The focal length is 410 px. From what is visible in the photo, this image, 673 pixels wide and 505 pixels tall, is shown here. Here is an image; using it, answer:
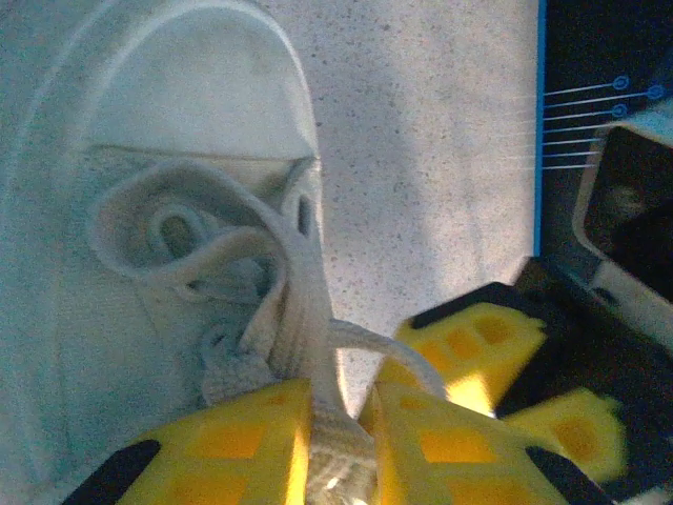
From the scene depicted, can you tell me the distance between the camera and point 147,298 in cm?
8.9

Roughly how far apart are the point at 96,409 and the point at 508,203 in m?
0.475

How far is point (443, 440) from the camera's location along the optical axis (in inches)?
2.79

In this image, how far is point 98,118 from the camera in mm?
82

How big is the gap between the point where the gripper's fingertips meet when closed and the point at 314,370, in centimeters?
0.9

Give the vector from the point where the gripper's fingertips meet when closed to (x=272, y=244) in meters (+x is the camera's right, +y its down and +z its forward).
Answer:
(-0.016, -0.036, 0.001)

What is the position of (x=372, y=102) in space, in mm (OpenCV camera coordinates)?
(21, -88, 240)

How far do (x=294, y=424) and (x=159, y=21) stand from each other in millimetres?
87

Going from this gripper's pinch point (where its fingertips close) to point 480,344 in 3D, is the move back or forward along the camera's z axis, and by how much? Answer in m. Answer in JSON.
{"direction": "forward", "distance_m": 0.030}

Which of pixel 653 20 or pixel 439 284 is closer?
pixel 439 284

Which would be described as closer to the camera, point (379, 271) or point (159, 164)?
point (159, 164)

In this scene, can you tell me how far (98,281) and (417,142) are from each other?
0.244m

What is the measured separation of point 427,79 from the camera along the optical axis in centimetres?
29.3

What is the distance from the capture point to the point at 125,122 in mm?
84

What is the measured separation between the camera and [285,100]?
0.370 feet

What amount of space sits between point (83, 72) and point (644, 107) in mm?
684

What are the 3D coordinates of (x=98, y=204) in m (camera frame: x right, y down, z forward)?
(-0.048, -0.010, 0.082)

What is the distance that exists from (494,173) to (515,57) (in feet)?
0.496

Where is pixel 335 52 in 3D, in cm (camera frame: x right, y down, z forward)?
(0.0, -10.3, 20.9)

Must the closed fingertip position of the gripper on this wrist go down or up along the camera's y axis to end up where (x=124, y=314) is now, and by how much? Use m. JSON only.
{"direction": "up", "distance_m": 0.021}

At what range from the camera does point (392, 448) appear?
0.063 m

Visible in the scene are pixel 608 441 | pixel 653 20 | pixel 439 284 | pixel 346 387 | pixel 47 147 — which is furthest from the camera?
pixel 653 20

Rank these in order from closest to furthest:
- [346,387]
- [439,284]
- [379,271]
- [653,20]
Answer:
[346,387] < [379,271] < [439,284] < [653,20]

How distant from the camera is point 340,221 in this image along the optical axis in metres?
0.222

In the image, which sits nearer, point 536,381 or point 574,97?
point 536,381

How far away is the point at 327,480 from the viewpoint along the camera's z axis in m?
0.094
